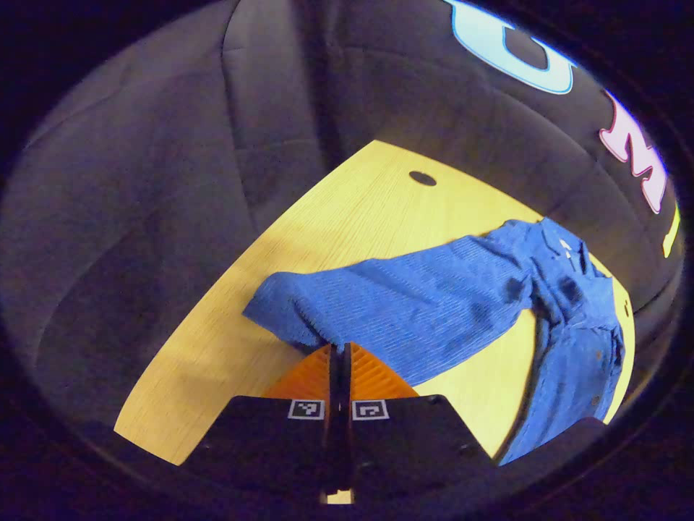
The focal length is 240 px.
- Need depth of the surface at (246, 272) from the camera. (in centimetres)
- Somewhere near 20.6 centimetres.
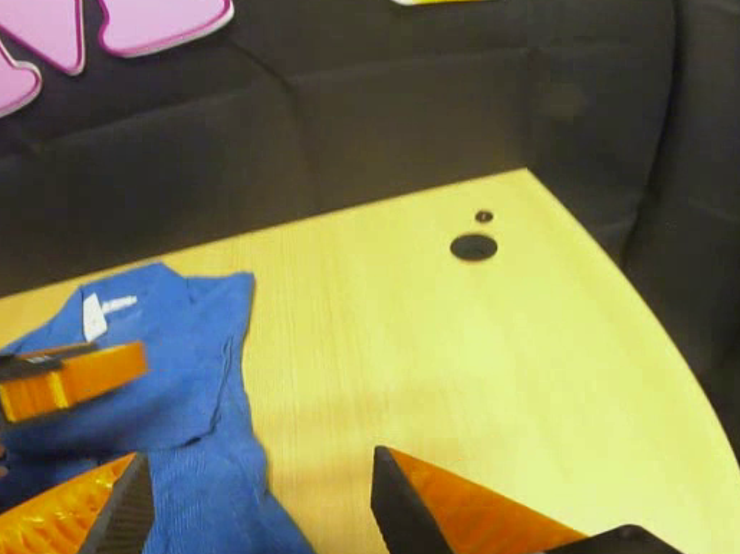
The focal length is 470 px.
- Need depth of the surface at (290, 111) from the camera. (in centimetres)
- Somewhere near 51.7 centimetres.
